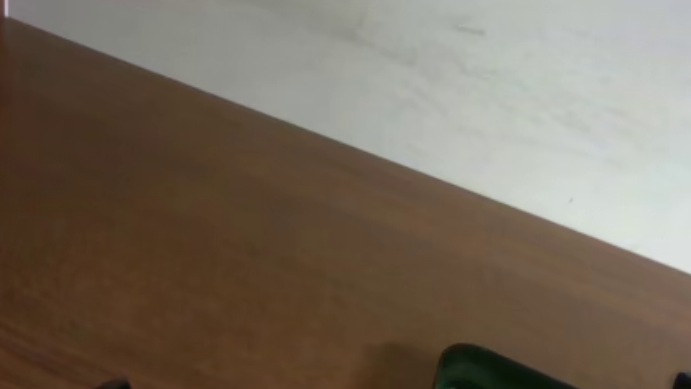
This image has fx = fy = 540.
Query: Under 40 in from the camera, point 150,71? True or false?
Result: True
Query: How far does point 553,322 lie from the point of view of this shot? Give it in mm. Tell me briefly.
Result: Along the camera's viewing axis, point 553,322 is 438 mm out.
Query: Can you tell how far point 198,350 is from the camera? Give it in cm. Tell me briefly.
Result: The camera is separated from point 198,350 by 31.9 cm.
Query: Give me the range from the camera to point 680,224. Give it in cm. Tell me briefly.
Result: The distance between the lens and point 680,224 is 57.4 cm.
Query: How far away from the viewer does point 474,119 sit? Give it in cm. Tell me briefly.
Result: The estimated depth of point 474,119 from the camera is 59.2 cm.
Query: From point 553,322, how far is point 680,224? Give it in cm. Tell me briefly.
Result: Going straight from point 553,322 to point 680,224 covers 25.9 cm.
